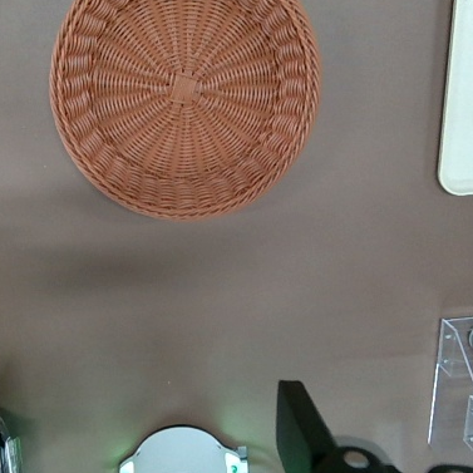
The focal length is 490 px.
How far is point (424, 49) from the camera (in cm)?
57.4
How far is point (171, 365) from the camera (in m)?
0.710
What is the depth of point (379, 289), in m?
0.680
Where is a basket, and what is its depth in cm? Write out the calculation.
Position in the image: (185, 78)
Opposite edges: (50, 78), (319, 78)
Span in the image = 319 - 50 = 269 px
True span ≈ 29.0 cm
Distance = focal length * true span / span in the image = 490 * 29.0 / 269 = 52.8 cm
